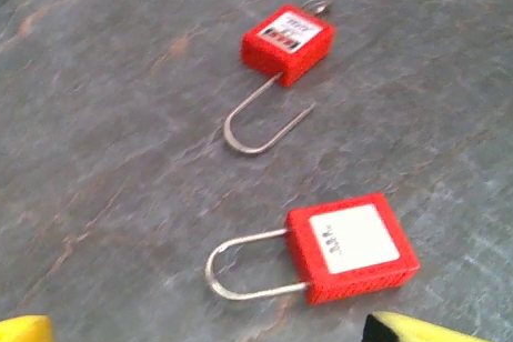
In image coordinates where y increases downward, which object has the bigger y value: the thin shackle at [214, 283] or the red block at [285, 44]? the thin shackle
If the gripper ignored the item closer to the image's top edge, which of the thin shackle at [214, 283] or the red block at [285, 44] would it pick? the thin shackle
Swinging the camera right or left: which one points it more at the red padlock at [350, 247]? right
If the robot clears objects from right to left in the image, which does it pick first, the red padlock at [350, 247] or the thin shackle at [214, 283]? the red padlock
